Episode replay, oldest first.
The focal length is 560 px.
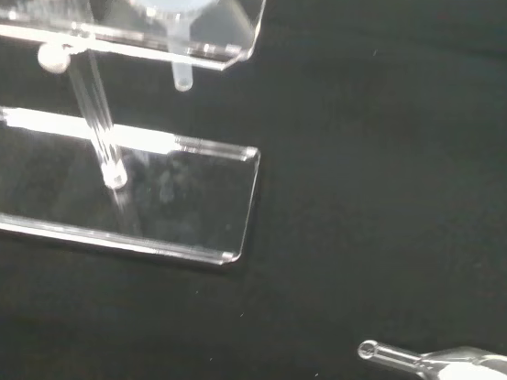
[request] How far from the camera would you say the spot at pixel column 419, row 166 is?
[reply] Approximately 435 mm.
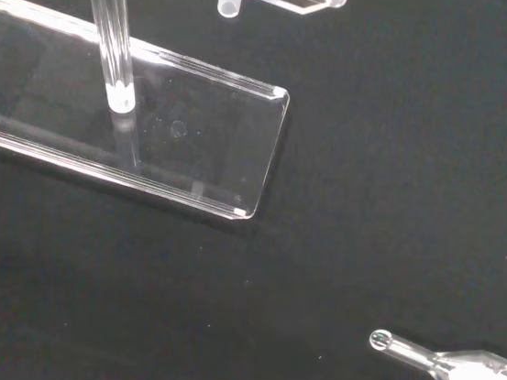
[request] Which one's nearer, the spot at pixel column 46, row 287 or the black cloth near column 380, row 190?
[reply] The spot at pixel column 46, row 287.
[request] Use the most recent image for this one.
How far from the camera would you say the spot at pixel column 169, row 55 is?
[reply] Approximately 373 mm.
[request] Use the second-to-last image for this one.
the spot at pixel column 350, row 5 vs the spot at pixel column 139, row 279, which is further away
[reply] The spot at pixel column 350, row 5.
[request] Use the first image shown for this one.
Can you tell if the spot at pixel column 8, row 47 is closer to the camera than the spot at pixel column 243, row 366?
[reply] No.
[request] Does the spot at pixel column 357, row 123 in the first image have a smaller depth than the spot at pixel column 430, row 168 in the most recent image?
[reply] No.
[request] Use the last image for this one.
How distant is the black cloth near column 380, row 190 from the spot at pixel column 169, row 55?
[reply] Approximately 165 mm.
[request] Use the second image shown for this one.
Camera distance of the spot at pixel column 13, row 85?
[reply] Approximately 348 mm.
